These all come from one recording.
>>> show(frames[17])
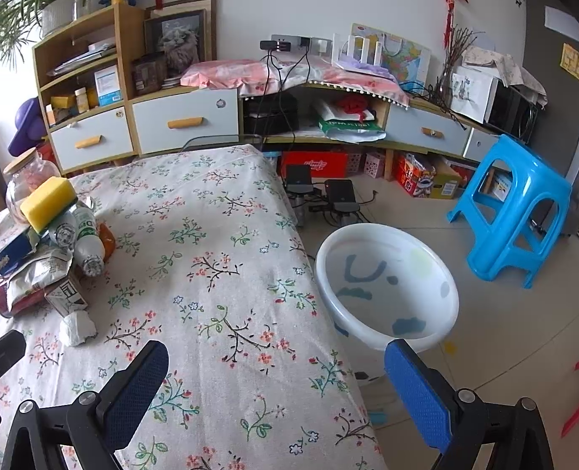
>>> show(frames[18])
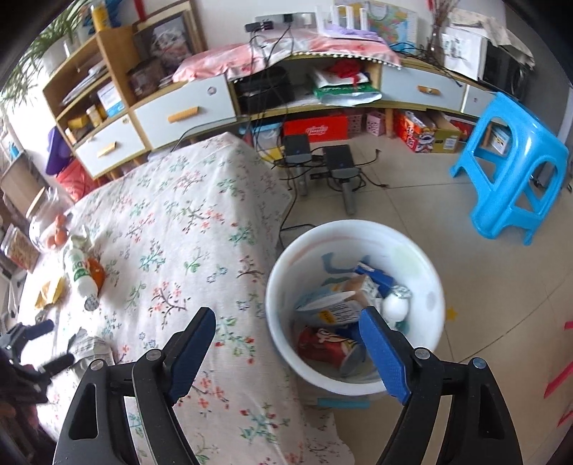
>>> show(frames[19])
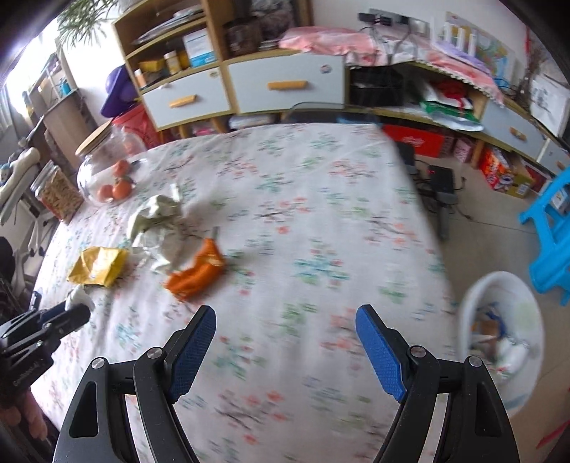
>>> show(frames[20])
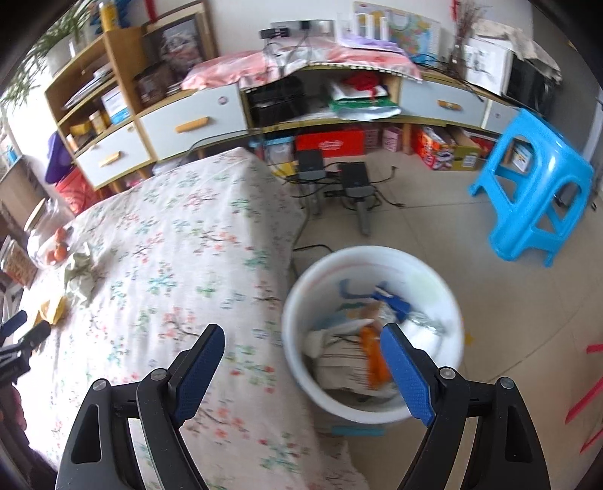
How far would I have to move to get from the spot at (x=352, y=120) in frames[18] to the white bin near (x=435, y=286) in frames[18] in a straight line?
About 0.889 m apart.
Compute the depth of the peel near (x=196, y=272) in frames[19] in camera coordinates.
Approximately 0.195 m.
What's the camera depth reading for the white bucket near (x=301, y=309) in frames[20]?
0.232 m from the camera.
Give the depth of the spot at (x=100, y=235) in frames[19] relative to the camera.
Approximately 0.260 m.
